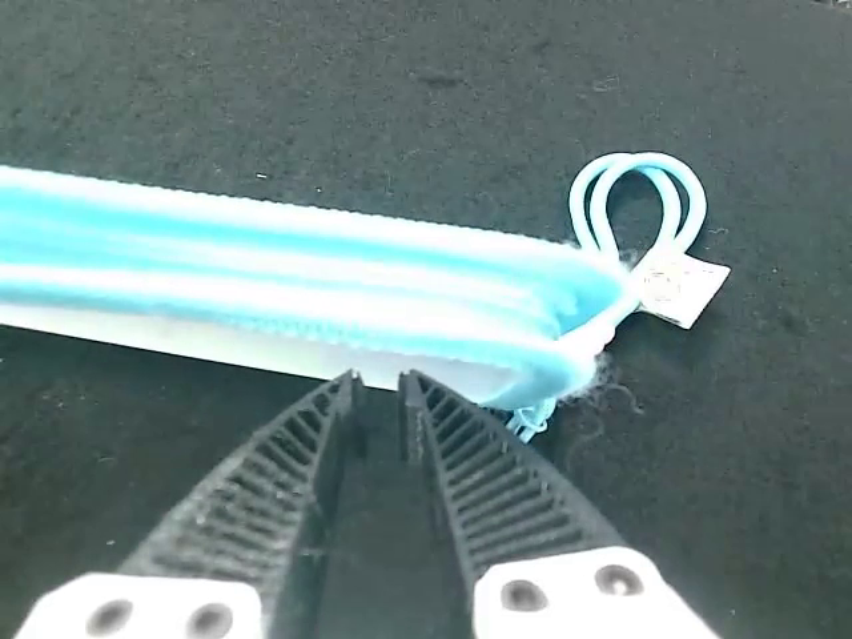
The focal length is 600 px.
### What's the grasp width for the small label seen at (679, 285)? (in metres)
The small label seen at (679, 285): about 0.03 m.

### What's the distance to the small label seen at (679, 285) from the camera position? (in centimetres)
22 cm or so.

